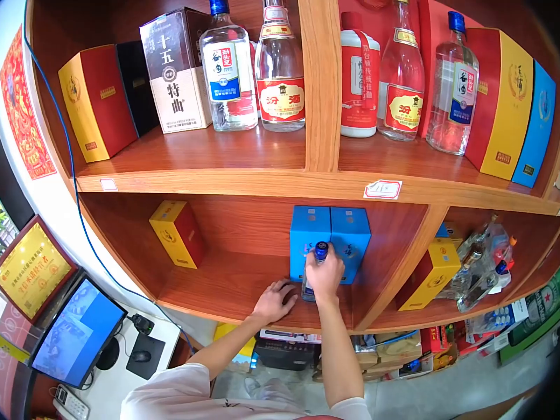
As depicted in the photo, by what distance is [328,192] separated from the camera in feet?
0.753

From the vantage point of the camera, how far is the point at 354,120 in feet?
0.865

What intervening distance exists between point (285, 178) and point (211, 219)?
51.5cm

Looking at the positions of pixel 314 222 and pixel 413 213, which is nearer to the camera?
pixel 413 213

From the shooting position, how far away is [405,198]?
219 mm

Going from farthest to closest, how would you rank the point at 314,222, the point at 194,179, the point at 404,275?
1. the point at 314,222
2. the point at 404,275
3. the point at 194,179

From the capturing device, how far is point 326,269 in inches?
17.95

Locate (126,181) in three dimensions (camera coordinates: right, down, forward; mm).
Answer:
(-223, -42, 256)

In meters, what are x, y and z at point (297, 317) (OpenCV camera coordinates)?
(0.056, 0.310, 0.571)

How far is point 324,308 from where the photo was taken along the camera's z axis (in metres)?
0.423

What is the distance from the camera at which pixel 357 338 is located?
0.734m

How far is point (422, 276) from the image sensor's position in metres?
0.434

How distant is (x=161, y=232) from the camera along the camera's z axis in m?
0.593

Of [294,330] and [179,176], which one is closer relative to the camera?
[179,176]

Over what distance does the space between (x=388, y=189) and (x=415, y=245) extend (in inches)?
4.71

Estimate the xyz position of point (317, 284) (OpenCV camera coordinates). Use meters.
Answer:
(0.085, 0.164, 0.454)

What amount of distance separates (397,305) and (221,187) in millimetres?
629

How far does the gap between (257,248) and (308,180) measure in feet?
1.839

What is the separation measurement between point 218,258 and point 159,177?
1.806 ft

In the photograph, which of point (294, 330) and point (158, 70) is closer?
point (158, 70)

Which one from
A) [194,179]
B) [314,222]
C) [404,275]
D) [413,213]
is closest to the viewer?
[194,179]

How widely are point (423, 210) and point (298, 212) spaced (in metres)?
0.346

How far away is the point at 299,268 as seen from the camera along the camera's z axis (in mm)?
599
